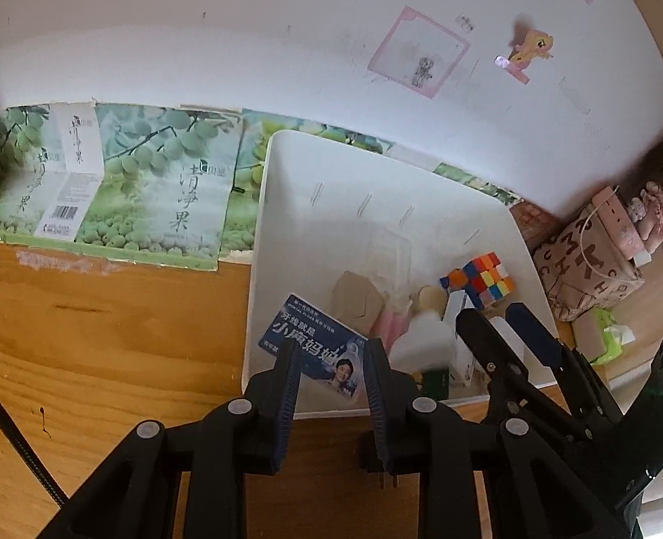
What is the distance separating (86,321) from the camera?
192 millimetres

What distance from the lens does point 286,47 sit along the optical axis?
199 mm

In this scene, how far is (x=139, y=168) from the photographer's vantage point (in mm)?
272

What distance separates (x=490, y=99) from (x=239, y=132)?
251 mm

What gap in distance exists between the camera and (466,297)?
0.308 meters

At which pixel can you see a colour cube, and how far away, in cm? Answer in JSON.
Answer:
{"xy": [479, 279], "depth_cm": 31.0}

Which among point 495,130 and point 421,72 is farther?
point 495,130

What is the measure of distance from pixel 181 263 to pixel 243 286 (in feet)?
0.203

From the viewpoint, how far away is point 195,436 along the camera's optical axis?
2.54 inches

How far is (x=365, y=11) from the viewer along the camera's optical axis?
0.579 feet

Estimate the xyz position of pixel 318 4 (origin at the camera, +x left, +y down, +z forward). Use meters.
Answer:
(0.010, -0.202, 0.169)

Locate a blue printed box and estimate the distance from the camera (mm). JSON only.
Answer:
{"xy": [308, 340], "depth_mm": 223}

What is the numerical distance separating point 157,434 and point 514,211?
1.586ft

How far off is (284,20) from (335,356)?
265 millimetres

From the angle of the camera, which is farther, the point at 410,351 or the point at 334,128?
the point at 334,128

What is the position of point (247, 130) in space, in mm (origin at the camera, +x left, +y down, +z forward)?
(79, -131, 262)

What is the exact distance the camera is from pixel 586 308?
40.2cm

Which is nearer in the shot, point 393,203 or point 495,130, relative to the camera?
point 495,130

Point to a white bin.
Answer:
[269,214]

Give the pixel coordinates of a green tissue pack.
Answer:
(603, 334)

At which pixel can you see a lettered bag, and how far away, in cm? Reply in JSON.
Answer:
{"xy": [588, 264], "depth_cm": 36.6}

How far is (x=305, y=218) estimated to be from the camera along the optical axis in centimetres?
33.2

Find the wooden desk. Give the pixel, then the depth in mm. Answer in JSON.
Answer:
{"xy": [79, 334], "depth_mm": 184}
